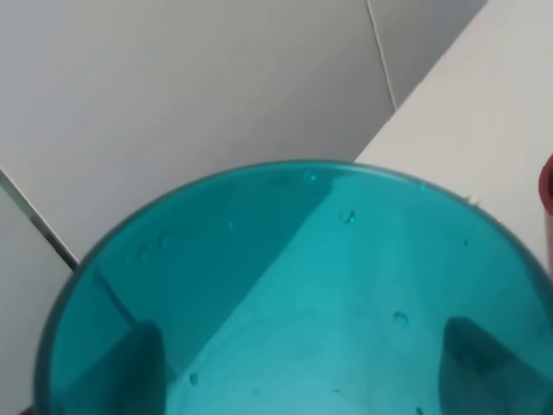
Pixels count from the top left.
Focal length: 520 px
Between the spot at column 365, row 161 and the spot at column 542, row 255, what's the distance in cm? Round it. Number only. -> 17
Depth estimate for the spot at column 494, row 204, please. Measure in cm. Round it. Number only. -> 34
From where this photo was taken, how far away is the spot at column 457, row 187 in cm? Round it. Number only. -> 37
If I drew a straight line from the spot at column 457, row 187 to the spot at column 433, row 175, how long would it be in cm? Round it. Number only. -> 2
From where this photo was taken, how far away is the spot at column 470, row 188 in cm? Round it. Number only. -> 36
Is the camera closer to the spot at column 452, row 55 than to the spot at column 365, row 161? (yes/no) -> No
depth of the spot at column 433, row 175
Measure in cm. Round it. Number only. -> 39
